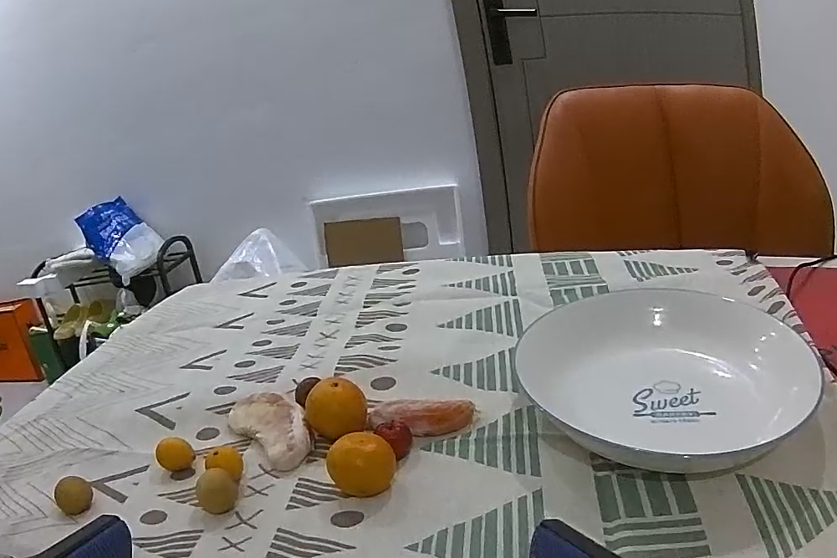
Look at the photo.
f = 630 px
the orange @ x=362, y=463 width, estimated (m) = 0.040
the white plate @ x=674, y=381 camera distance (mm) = 383
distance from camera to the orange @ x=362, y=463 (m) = 0.350
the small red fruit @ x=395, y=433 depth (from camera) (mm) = 381
